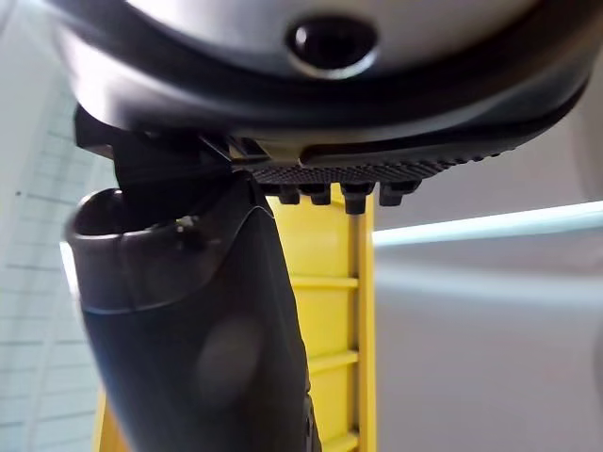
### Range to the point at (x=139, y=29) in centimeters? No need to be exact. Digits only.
4

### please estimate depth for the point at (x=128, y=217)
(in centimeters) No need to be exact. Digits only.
6

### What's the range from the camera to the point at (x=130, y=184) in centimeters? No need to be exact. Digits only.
6

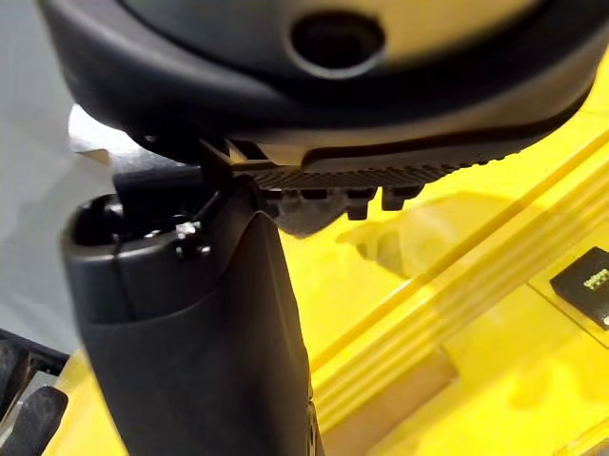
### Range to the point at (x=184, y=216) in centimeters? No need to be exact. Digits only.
6

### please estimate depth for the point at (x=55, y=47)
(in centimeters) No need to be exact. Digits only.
5

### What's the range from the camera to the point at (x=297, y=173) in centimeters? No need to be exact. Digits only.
7

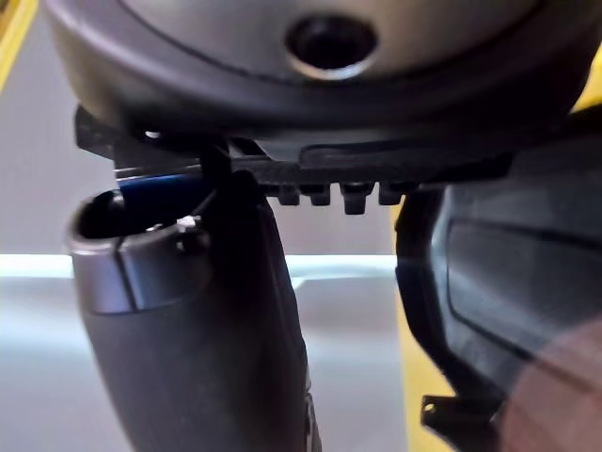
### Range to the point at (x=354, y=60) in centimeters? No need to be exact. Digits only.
5

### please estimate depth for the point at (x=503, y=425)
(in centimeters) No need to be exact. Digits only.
9

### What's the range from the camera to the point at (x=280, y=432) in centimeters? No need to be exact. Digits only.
7

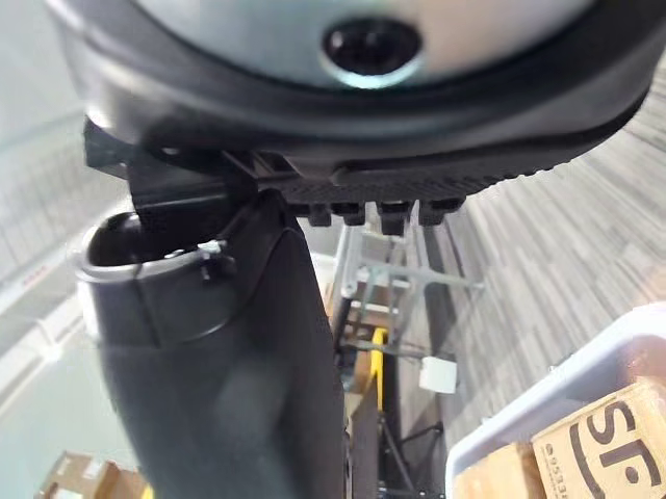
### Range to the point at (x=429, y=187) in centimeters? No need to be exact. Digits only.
8

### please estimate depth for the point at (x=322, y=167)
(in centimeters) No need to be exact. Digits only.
6

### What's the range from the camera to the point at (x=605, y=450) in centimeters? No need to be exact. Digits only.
21

